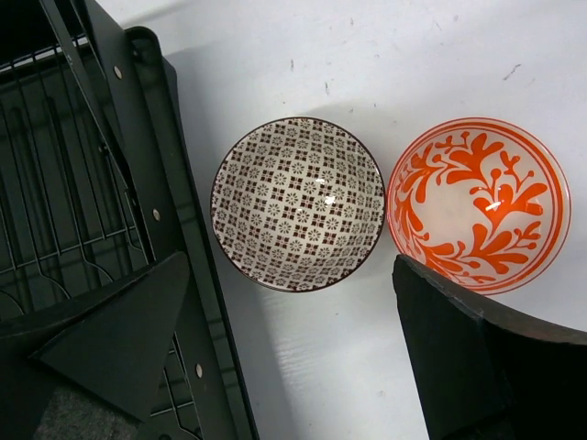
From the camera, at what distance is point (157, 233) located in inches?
8.24

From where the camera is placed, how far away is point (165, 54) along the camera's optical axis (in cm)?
32.1

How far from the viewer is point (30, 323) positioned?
0.254 feet

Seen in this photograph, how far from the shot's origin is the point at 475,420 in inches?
3.07

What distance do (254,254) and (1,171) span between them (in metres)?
0.227

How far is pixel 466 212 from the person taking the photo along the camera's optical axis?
280mm

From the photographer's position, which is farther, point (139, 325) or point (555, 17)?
point (555, 17)

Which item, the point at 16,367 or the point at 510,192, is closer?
the point at 16,367

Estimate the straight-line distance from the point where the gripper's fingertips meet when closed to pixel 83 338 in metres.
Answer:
0.082

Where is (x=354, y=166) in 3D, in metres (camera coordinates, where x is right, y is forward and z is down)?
(0.036, 0.245, -0.035)

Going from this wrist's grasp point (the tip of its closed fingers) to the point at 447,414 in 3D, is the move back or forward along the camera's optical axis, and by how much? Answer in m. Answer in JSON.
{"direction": "back", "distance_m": 0.056}

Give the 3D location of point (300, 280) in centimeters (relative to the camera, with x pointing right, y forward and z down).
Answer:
(0.0, 24.1, 4.2)

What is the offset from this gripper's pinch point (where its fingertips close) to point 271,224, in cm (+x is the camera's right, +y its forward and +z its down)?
(-1.7, 12.2, -1.4)

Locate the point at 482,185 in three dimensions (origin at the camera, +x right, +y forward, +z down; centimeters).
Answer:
(13.8, 27.3, -2.4)

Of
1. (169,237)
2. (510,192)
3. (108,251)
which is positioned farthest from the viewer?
(108,251)

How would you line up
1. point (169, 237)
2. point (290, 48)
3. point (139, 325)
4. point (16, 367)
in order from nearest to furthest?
1. point (16, 367)
2. point (139, 325)
3. point (169, 237)
4. point (290, 48)

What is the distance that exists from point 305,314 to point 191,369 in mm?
112

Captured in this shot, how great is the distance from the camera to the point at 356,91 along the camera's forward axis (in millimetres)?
303

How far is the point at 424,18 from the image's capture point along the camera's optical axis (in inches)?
11.88

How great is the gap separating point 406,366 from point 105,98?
0.280 m

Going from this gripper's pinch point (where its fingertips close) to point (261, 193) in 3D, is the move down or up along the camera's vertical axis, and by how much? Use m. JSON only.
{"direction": "up", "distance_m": 0.036}

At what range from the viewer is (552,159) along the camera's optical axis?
0.749 feet

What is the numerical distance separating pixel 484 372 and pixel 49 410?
88 mm

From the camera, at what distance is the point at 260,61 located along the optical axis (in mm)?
312

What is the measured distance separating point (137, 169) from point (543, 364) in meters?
0.208

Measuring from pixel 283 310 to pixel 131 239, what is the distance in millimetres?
133
